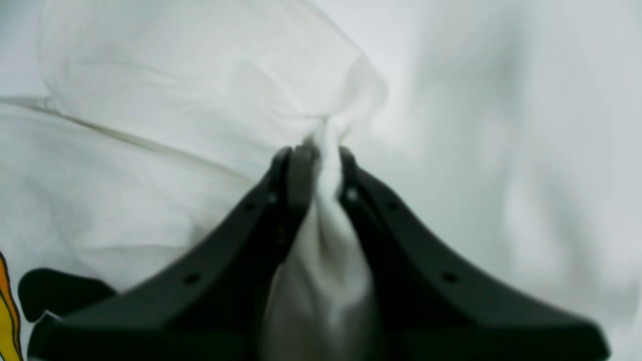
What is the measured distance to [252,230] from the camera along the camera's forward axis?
74mm

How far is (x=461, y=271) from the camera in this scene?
60 millimetres

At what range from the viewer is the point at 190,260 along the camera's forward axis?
0.209 ft

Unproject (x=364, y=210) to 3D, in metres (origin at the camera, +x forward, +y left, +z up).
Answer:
(0.085, -0.013, -0.009)

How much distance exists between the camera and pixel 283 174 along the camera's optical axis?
0.317ft

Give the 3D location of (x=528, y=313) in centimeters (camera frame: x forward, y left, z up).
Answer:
(4.9, -3.7, -2.4)

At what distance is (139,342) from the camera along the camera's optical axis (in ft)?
0.130

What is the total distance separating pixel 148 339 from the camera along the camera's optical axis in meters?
0.040

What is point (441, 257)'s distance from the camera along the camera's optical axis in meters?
0.064

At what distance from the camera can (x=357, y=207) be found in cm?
8.9

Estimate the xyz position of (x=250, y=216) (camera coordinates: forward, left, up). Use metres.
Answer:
(0.079, 0.020, -0.010)

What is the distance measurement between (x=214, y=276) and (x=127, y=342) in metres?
0.021

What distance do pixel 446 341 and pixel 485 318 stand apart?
0.044 ft

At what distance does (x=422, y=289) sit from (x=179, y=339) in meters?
0.047

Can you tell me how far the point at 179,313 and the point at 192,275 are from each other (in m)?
0.011

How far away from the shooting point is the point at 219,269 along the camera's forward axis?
61 millimetres

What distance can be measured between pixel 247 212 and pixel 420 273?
4.9 centimetres
